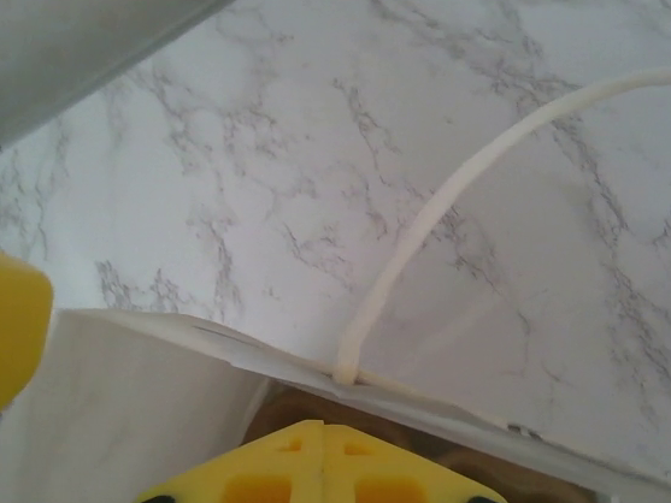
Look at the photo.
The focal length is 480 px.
If I'm looking through this camera, how far away is point (374, 279)?
1. 37.1 cm
2. 55.8 cm
-> 1.
What's the distance between point (525, 238) and point (413, 112)?
1. 90.5 cm
2. 49.0 cm
3. 26.5 cm
4. 14.3 cm
-> 4.
Is point (563, 7) more in the foreground than point (525, 238)?
1. Yes
2. No
-> 2.
For this image, determine the depth of point (343, 240).
1. 38.4 cm
2. 66.6 cm
3. 200.1 cm
4. 115.4 cm
-> 1.
If I drew a straight line from point (563, 7) to point (374, 279), how long would it be?
1. 5.1 cm
2. 9.3 cm
3. 16.9 cm
4. 30.7 cm
-> 4.
Estimate the camera's range to point (413, 112).
1. 41.7 cm
2. 84.8 cm
-> 1.
